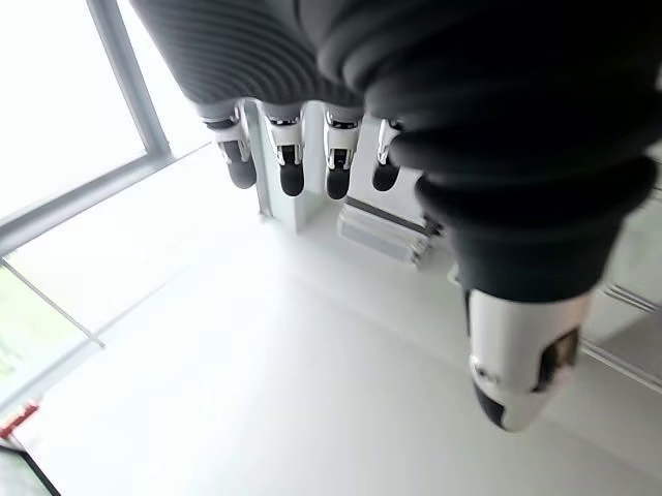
Query: How far apart are the spot at pixel <517, 428> and the spot at pixel <515, 341> in real space, point to point?
Result: That's roughly 4.2 centimeters.
Query: Which is the more distant of the spot at pixel <517, 428> and the spot at pixel <515, 341>?
Result: The spot at pixel <517, 428> is more distant.
Query: i need the depth for the spot at pixel <250, 76>
Result: Its depth is about 8.8 centimeters.
Query: What's the distance between the spot at pixel <224, 22> and the spot at pixel <525, 261>?
Result: Best guess: 8.6 centimeters.
Query: I want to know how far the spot at pixel <525, 261> is from the camera.
Result: Roughly 6.7 centimeters.
Query: Report the depth value at the spot at pixel <224, 22>.
Result: It's 7.6 centimeters away.
